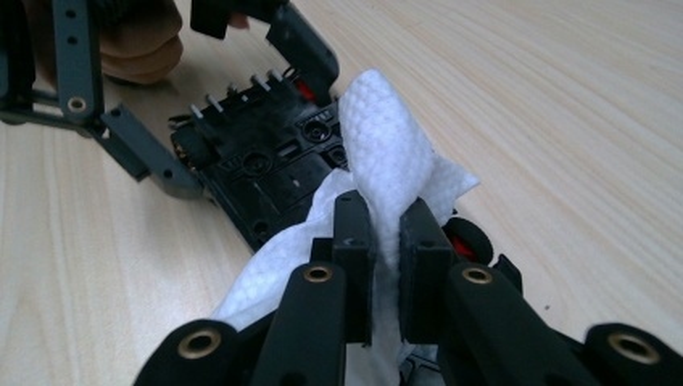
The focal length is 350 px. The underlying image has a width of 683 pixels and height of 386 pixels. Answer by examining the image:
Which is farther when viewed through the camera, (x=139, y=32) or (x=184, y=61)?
(x=184, y=61)

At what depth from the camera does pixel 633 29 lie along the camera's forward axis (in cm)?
24.2

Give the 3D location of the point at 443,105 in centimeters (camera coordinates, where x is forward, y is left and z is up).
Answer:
(20.1, -6.0, 5.1)

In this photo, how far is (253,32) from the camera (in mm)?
259

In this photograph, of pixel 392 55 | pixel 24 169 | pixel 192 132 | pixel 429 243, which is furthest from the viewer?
pixel 392 55

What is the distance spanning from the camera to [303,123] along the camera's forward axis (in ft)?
0.527

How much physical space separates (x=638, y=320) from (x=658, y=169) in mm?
84

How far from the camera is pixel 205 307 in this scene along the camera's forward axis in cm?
13.5

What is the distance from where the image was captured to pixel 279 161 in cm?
14.7

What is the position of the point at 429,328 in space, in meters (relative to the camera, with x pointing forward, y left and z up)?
(0.076, -0.019, -0.029)

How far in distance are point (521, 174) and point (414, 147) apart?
10.2cm

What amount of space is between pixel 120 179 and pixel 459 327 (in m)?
0.179

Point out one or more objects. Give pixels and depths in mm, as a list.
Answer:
- crumpled white wipe (382,135): 92 mm

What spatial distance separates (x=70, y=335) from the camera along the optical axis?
130 millimetres

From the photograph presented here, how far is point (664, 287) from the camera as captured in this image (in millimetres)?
133

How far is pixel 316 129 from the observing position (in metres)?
0.160

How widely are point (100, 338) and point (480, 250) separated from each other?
139 millimetres

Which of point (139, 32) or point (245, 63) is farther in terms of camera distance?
point (245, 63)
